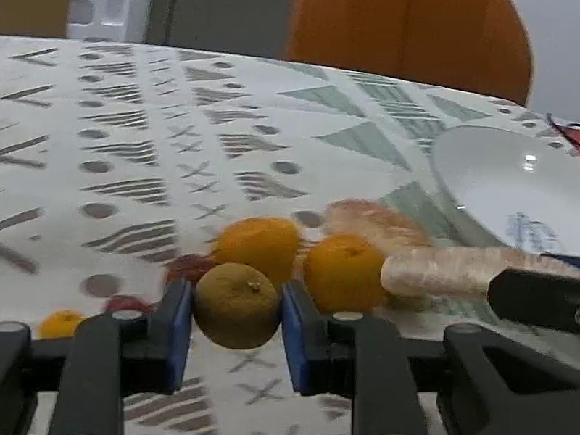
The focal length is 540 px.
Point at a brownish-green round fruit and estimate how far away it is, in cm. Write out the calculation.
Location: (235, 307)
Endpoints: (235, 264), (235, 349)
Apparent size = 349 - 264 = 85 px
True size: about 2.3 cm
Distance from the camera = focal length * true size / apparent size = 540 * 2.3 / 85 = 14.6 cm
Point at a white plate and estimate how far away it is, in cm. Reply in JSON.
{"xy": [508, 188], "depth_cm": 39.9}
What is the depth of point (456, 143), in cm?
38.6
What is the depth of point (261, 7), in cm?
173.6
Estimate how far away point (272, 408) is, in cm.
20.5
